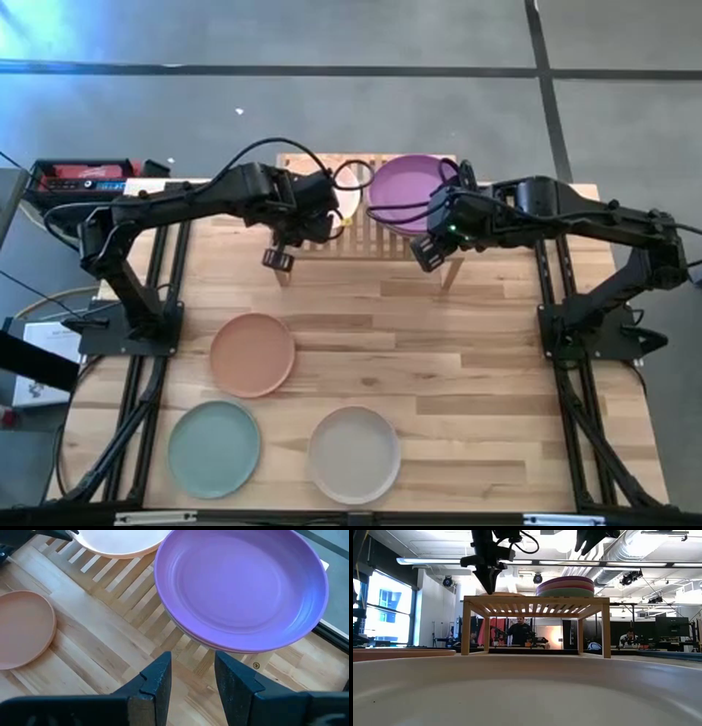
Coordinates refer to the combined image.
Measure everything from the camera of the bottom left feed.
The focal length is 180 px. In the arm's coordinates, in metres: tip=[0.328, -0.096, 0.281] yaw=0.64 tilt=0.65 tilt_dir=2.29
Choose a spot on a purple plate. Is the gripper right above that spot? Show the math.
Purple plate: at (239, 584)
Where the gripper would land: (190, 670)
Gap right in the picture ≈ 0.062 m
Gap up in the picture ≈ 0.103 m
Picture right, in the arm's axes = (cos(yaw), sin(yaw)) = (cos(0.64), sin(0.64)) = (0.802, 0.597)
Picture up, in the arm's axes = (-sin(yaw), cos(yaw)) = (-0.597, 0.802)
Move = gap right · picture right + gap up · picture up = 0.062 · (0.802, 0.597) + 0.103 · (-0.597, 0.802) = (-0.012, 0.120) m
New position = tip + move = (0.328, -0.096) + (-0.012, 0.120) = (0.316, 0.024) m
Distance to move = √((-0.012)² + 0.120²) = 0.121 m
Lined up (within 0.02 m)? 0.121 ≥ 0.02, so no
